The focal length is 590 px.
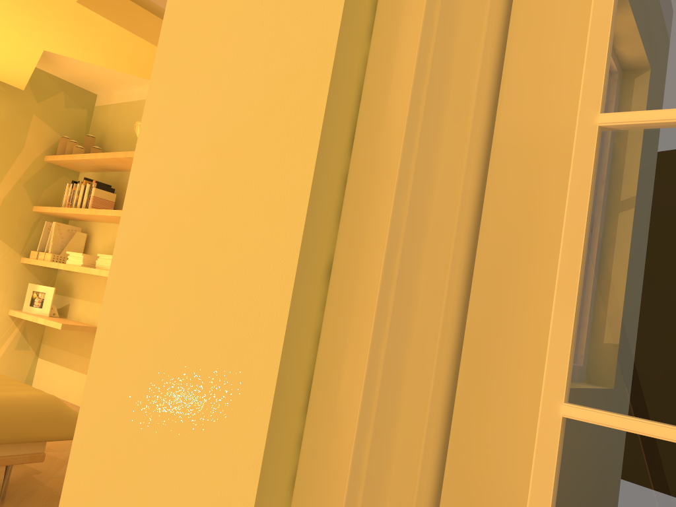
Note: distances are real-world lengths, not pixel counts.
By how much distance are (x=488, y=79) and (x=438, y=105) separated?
85 mm

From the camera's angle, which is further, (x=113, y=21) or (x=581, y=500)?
(x=113, y=21)

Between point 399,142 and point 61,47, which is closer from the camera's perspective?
point 399,142

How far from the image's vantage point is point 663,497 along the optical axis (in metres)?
0.57

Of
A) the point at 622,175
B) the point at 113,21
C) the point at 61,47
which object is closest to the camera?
the point at 622,175

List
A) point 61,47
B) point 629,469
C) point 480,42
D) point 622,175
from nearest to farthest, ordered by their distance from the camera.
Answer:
point 629,469
point 622,175
point 480,42
point 61,47

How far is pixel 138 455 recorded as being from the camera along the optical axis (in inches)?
28.4

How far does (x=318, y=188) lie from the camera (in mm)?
652

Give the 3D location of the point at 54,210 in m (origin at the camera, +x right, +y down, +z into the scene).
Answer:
(-2.08, -0.32, 4.29)

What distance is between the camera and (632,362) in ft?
2.01

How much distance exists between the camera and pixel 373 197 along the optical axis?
0.66 metres

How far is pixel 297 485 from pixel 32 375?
15.1ft

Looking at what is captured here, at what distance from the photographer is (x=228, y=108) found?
747 mm

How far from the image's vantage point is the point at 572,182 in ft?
2.19

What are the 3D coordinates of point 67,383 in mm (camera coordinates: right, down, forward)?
(-1995, 955, 4310)

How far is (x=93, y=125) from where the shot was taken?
4780 mm

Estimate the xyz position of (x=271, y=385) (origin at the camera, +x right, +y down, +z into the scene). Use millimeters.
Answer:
(-70, 140, 620)

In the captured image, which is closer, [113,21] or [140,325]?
[140,325]

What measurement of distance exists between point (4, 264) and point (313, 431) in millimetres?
4432

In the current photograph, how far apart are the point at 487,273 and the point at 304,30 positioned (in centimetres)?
36

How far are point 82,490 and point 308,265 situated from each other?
444 millimetres

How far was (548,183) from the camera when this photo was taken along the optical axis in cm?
68
